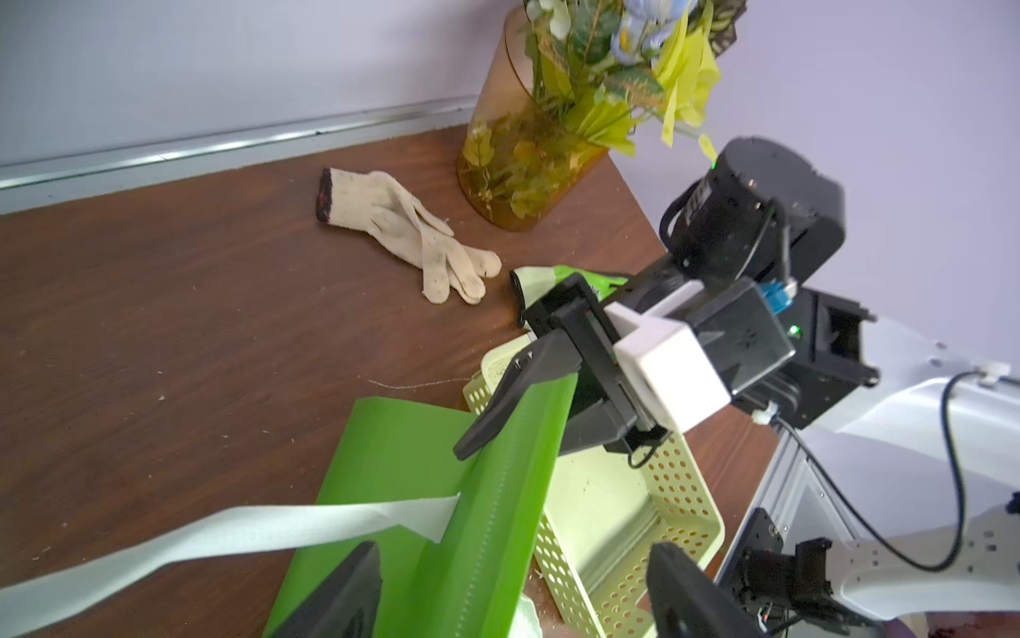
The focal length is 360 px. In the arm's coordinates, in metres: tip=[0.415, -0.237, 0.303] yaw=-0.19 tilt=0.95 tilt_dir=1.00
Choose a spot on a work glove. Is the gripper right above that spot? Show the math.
Work glove: at (409, 232)
Going straight down, the gripper lands at: (368, 512)
Error right in the image ≈ 0.003 m
Error up in the image ≈ 0.277 m
Image right, in the arm's axes = (cos(yaw), sin(yaw)) = (cos(-0.19), sin(-0.19)) = (0.982, -0.189)
Image up, in the arm's axes = (-sin(yaw), cos(yaw)) = (0.189, 0.982)
Move = error right × image right + error up × image up = 0.003 × (0.982, -0.189) + 0.277 × (0.189, 0.982) = (0.055, 0.271) m
Goal = tip + move = (0.415, -0.237) + (0.055, 0.271) = (0.470, 0.034) m
Length of the move = √(0.055² + 0.271²) = 0.277 m
Lined up (within 0.02 m)? 0.277 ≥ 0.02, so no
